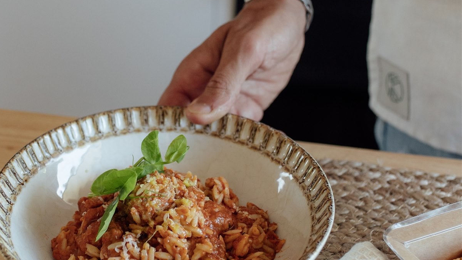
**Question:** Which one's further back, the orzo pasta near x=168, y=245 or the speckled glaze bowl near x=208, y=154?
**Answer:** the speckled glaze bowl

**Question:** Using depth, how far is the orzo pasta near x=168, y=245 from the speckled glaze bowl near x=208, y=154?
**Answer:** 4.9 inches

